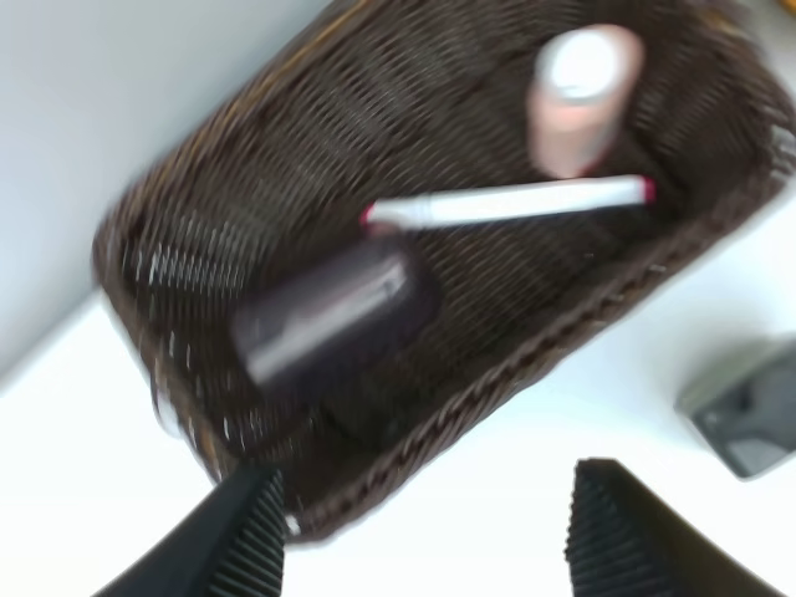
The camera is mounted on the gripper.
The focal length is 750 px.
Operator: Let's figure out how wide the white marker near column 511, row 202 is. Reply in plain English.
Robot: 17 millimeters wide.
Operator: What's the physical length of the white marker near column 511, row 202? Reply in plain English.
Robot: About 155 millimeters, I think.
Operator: How far off is the dark basket near column 521, row 360 from whoever took this picture? Reply in plain English.
Robot: Maybe 323 millimeters.
